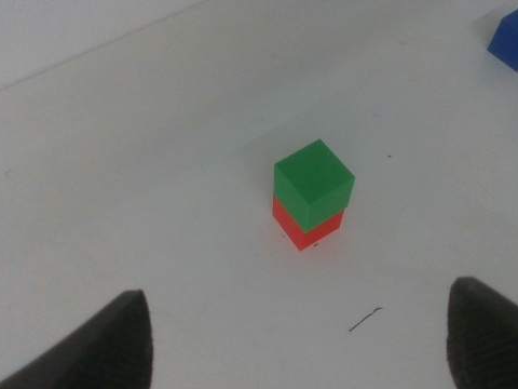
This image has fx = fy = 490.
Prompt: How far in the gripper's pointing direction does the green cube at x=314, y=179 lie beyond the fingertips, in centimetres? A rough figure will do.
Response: 28 centimetres or so.

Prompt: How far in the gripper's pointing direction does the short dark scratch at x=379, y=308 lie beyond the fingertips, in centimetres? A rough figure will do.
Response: 28 centimetres or so.

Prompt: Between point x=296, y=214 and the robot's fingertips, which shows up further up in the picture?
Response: In the picture, point x=296, y=214 appears further up.

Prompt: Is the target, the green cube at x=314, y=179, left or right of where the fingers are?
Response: Right, that's it.

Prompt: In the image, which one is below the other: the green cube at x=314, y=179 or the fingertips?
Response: In the image, the fingertips are below the green cube at x=314, y=179.

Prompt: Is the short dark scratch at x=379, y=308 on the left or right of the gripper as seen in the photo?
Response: That's right.

